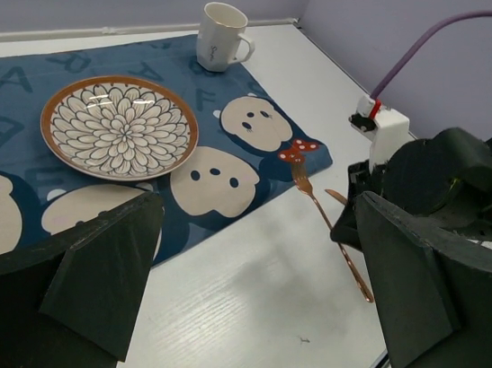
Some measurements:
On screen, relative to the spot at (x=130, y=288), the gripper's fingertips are higher.
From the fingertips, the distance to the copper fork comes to 43.5 cm.
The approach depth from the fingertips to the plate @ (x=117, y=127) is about 27.8 cm.
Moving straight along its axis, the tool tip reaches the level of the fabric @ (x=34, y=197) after 14.3 cm.
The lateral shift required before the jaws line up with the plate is 22.1 cm left.
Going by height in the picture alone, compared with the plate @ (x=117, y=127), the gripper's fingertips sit lower.
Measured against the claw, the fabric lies left.
